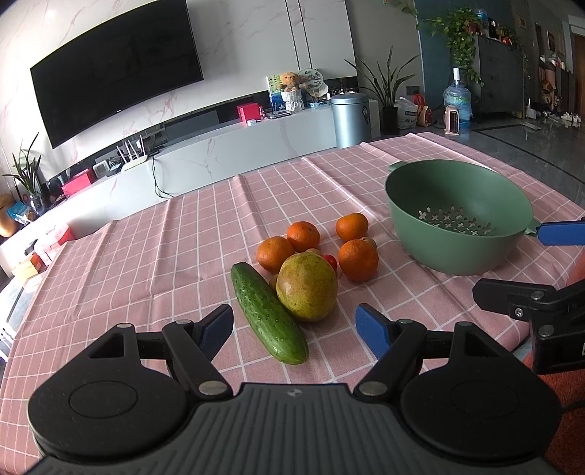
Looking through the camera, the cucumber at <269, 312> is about 24.9 cm away.
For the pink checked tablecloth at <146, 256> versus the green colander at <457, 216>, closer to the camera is the green colander.
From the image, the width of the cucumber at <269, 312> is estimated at 3.7 cm.
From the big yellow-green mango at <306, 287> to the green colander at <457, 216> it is 28.3 cm.
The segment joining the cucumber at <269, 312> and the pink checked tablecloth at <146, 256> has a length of 30.0 cm.
